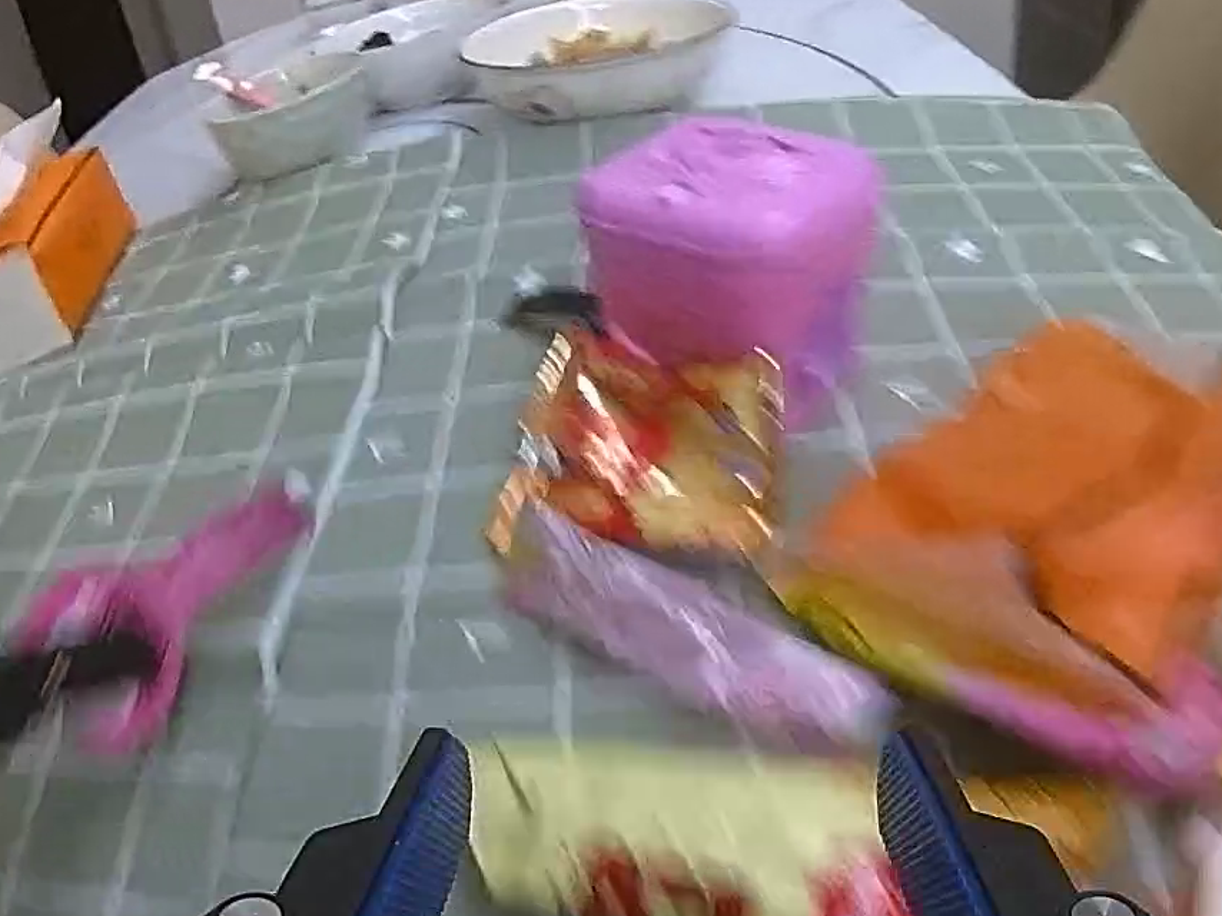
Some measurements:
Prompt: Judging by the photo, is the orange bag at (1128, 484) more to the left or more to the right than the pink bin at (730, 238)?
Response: Right

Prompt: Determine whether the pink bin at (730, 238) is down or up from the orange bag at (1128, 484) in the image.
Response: Up

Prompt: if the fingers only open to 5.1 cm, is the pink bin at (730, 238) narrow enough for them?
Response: No

